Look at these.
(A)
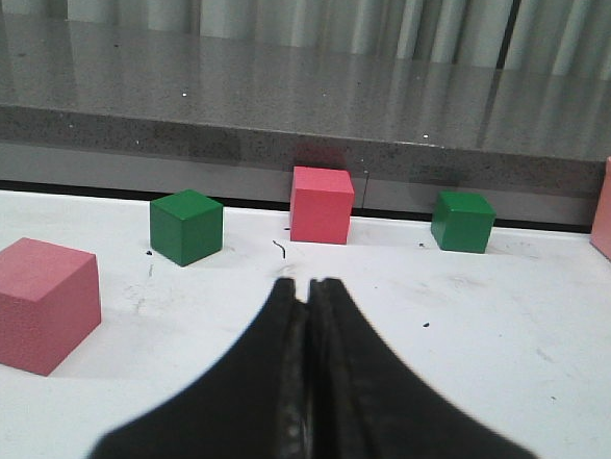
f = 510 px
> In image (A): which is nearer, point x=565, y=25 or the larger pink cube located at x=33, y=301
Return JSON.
{"answer": "larger pink cube located at x=33, y=301"}
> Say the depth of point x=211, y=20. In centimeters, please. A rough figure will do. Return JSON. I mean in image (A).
{"answer_cm": 109}
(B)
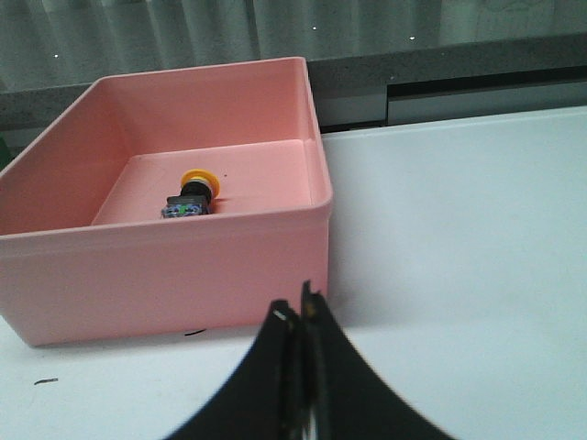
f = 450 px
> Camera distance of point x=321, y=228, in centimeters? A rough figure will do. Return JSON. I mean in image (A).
{"answer_cm": 52}
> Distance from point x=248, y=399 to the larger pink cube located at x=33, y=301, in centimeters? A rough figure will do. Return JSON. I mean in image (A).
{"answer_cm": 29}
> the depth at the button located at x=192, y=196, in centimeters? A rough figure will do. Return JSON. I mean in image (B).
{"answer_cm": 42}
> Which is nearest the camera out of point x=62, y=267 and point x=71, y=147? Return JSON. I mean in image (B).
{"answer": "point x=62, y=267"}
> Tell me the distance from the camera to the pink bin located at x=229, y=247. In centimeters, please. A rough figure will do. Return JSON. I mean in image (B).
{"answer_cm": 28}
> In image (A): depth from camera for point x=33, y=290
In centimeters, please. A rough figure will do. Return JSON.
{"answer_cm": 32}
